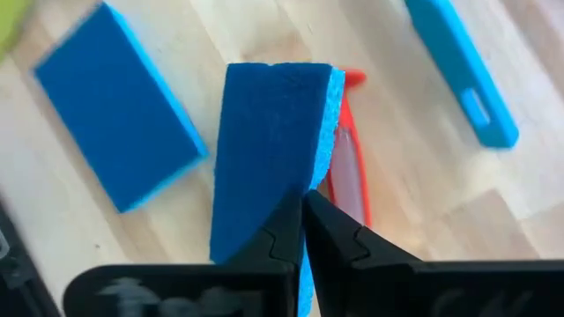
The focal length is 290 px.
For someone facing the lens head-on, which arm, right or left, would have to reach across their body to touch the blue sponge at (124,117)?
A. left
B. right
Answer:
A. left
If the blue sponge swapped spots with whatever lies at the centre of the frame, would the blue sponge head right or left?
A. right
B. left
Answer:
A. right
